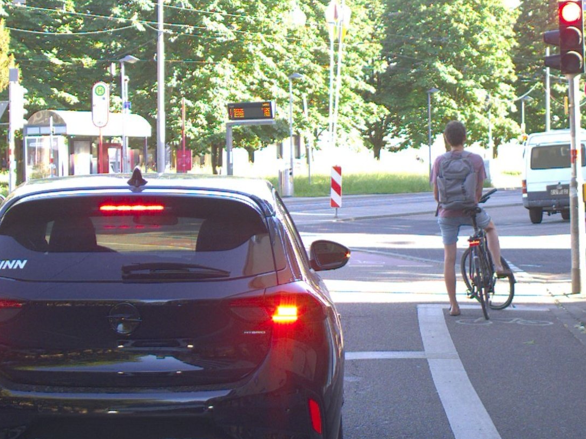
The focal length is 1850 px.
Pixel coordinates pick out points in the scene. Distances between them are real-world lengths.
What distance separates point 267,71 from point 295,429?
239 ft

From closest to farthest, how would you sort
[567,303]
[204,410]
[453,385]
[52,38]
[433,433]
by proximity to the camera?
[204,410] < [433,433] < [453,385] < [567,303] < [52,38]

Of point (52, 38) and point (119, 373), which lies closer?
point (119, 373)

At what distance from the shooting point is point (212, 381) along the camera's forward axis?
692 cm

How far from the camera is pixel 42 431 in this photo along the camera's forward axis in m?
6.96

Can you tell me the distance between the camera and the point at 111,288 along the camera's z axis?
697cm

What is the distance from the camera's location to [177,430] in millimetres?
6903

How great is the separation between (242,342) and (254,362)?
87 mm

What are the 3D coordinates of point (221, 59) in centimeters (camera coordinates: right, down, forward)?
(-290, -649, 7558)

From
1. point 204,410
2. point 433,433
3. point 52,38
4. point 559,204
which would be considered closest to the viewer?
point 204,410

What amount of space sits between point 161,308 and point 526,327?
10.8m

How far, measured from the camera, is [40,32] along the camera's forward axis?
7548 cm

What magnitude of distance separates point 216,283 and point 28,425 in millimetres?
885

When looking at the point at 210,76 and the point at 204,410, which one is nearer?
the point at 204,410

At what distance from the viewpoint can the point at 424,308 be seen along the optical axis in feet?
61.6

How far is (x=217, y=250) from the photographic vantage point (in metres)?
7.11

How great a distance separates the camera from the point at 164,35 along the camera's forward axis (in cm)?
7406

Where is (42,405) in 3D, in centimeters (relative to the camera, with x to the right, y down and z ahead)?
(-94, 69, 695)

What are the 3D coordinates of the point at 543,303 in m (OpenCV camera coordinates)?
(2.68, 0.89, 19.90)

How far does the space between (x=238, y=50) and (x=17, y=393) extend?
70013 mm

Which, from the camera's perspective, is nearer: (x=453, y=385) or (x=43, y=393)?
(x=43, y=393)

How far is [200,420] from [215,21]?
66790 mm

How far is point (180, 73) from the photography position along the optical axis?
76039 millimetres
